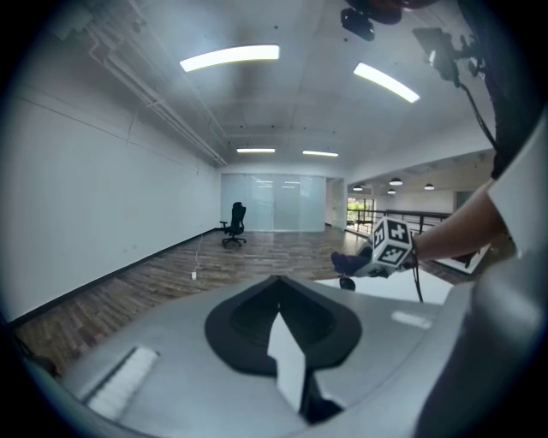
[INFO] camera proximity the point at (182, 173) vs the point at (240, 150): point at (182, 173)
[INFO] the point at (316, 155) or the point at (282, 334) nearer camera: point at (282, 334)
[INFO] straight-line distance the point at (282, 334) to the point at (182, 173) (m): 3.59
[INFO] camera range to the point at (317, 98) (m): 2.28
